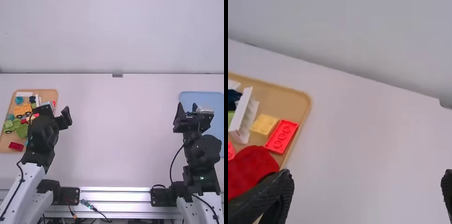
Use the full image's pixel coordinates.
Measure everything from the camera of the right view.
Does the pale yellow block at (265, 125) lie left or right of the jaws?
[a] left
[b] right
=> [a] left
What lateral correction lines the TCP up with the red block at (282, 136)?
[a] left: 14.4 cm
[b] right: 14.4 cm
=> [a] left: 14.4 cm
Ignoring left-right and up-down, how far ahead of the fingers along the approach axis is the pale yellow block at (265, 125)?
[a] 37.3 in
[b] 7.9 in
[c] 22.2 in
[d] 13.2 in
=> [b] 7.9 in
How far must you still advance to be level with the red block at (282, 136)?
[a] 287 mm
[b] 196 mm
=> [b] 196 mm
